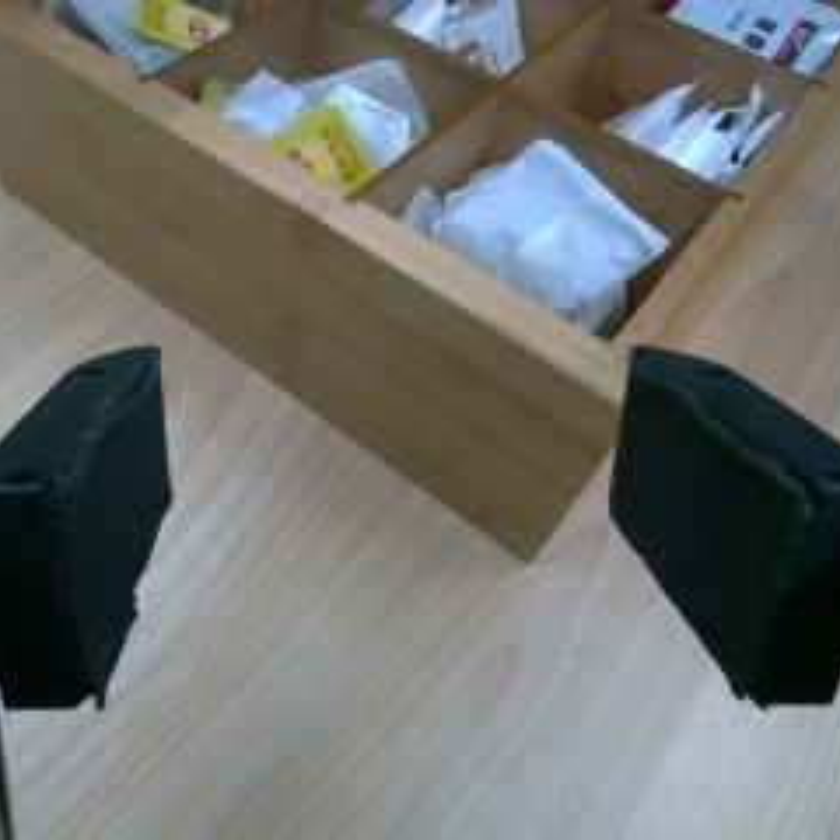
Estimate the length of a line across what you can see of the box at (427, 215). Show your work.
Real span ~ 12.8 cm
Opposite edges: (427, 47), (427, 488)
Span in the image = 488 - 47 = 441 px
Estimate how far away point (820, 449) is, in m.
0.08
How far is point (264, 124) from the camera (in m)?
0.20
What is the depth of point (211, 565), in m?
0.20
